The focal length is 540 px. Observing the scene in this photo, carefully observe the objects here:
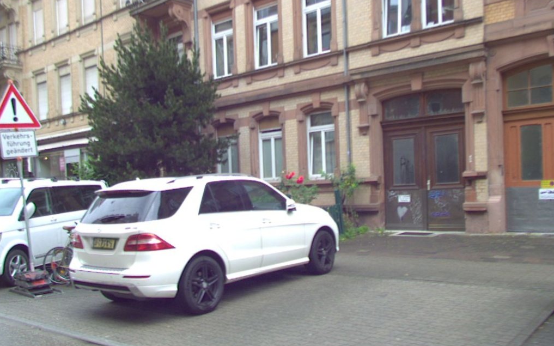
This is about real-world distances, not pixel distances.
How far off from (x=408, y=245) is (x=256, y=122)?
7.48m

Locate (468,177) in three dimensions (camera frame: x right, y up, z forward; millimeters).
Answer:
(4646, -131, 13528)

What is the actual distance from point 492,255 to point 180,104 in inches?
396

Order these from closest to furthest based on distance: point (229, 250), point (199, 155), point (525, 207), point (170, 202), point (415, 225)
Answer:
point (170, 202) < point (229, 250) < point (525, 207) < point (415, 225) < point (199, 155)

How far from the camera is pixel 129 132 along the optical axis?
17212mm

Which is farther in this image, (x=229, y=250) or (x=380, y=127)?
(x=380, y=127)

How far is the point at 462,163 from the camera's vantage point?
14.0m

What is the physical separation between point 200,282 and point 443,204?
9155 mm

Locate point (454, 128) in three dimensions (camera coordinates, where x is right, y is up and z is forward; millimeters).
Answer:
(4479, 1089, 14135)

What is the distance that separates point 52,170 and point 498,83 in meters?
21.8

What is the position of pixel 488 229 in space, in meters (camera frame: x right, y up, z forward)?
(5.01, -1.31, 13.19)

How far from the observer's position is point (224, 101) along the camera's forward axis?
18537mm

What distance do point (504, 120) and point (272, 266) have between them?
8.12m

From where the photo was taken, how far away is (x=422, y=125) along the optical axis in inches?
575

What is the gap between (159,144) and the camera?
692 inches

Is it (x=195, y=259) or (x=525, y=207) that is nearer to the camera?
(x=195, y=259)

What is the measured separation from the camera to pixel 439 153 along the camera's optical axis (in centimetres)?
1442

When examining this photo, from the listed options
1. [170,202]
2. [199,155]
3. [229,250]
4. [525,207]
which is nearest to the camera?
[170,202]

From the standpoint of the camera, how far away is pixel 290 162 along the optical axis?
55.5 feet

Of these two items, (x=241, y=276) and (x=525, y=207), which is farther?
(x=525, y=207)

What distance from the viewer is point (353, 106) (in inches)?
610

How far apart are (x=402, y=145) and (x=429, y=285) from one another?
7917mm

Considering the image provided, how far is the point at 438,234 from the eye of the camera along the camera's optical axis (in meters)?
13.8
